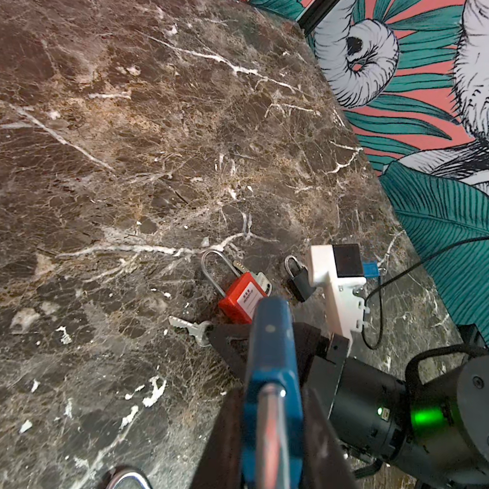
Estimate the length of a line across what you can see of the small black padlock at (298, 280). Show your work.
Physical span ≈ 5.3 cm
Opposite edges: (288, 255), (306, 299)
Span in pixels = √((306 - 288)² + (299 - 255)²) = 48 px
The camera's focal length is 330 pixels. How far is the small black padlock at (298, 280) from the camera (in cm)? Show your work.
Distance from the camera = focal length × physical span / span in pixels = 330 × 5.3 / 48 = 36.4 cm
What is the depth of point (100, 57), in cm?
34.2
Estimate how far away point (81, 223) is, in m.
0.265
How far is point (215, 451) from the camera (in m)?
0.065
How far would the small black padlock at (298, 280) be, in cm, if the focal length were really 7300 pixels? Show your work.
Distance from the camera = focal length × physical span / span in pixels = 7300 × 5.3 / 48 = 806.0 cm
